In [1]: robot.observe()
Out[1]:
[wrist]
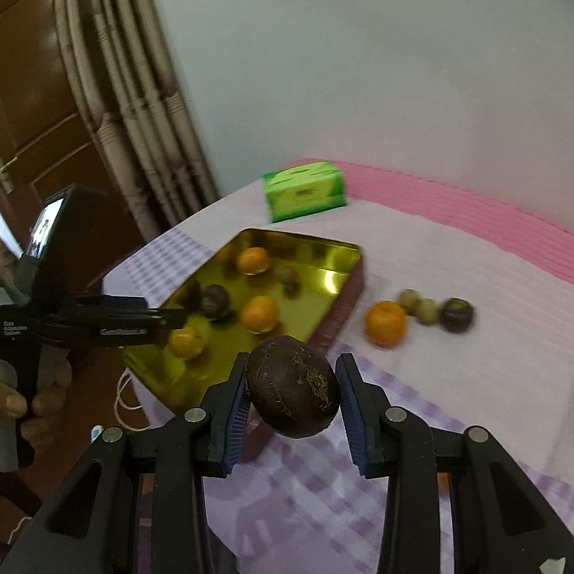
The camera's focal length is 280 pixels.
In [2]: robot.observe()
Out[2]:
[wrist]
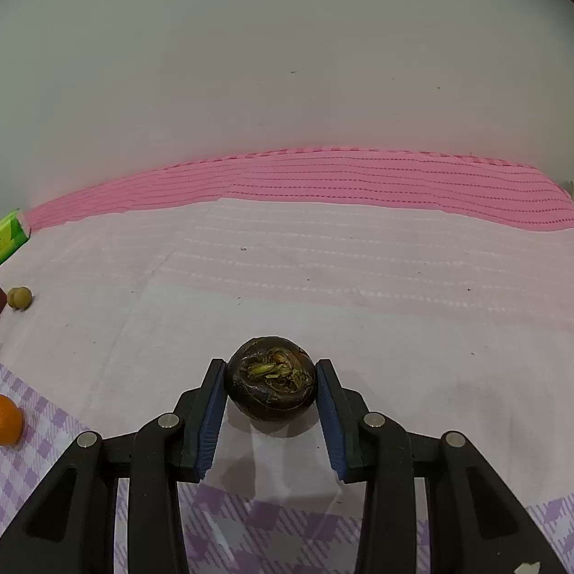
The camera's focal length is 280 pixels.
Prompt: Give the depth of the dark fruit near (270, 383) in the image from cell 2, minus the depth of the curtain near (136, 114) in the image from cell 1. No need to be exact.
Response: -76 cm.

